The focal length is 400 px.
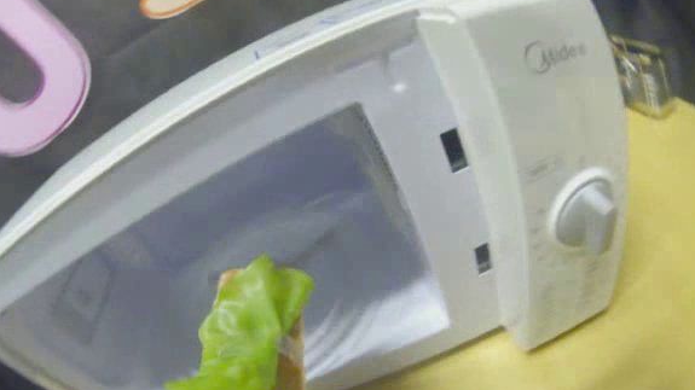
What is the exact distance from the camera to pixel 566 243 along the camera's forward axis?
18.4cm

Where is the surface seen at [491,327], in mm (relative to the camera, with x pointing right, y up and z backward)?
(113, -104, -263)

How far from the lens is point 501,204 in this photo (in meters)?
0.184

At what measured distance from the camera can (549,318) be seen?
225 millimetres

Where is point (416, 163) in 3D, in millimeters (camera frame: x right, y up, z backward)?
(33, 17, -180)

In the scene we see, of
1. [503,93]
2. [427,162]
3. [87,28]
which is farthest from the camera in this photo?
[87,28]

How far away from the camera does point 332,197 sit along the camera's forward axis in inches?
14.27

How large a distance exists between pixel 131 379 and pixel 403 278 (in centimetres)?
22.8

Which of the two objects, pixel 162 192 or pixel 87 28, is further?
pixel 87 28

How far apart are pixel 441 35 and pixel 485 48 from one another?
0.018 meters

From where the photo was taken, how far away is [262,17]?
427mm

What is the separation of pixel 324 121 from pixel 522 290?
157 mm

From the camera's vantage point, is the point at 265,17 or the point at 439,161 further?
the point at 265,17

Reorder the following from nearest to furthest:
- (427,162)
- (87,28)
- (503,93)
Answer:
(503,93) → (427,162) → (87,28)

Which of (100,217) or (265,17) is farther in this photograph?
(265,17)

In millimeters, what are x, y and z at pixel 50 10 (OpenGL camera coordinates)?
(-344, 306, -338)

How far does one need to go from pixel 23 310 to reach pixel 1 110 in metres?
0.408

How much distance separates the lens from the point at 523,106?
0.461 feet

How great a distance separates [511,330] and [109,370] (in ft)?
0.976

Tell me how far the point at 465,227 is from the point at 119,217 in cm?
17.7

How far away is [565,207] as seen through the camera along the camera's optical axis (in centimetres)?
16.9

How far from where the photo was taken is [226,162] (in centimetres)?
15.5

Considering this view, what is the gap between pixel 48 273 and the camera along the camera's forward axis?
0.152 metres
